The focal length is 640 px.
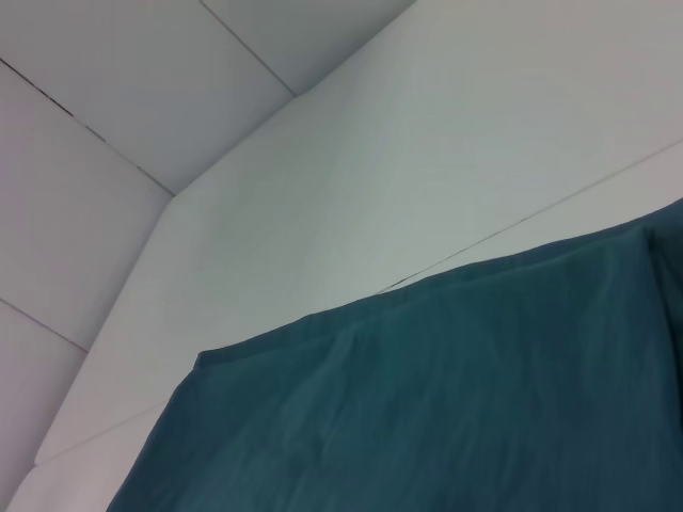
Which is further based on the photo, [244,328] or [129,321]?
[129,321]

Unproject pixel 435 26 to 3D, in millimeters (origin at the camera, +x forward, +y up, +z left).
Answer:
(822, 295, -111)

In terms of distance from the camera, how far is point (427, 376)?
0.426m

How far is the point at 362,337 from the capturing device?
20.19 inches

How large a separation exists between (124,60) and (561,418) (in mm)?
1015

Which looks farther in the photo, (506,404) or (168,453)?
(168,453)

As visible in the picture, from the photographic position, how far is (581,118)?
1.585ft

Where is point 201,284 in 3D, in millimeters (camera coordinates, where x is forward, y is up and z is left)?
(871, -34, 197)

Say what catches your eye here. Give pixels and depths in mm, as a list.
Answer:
- shirt (448, 405): 395 mm

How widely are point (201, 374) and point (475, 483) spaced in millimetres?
412

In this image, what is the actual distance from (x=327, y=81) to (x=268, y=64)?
0.365ft

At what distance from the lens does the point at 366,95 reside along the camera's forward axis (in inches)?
33.55

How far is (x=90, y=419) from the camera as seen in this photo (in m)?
0.867

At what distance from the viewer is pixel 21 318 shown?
41.18 inches

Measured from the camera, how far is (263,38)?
3.389 feet

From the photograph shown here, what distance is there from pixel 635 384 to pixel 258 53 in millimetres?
890

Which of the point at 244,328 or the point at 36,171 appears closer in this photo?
the point at 244,328

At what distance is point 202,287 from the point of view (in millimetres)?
859
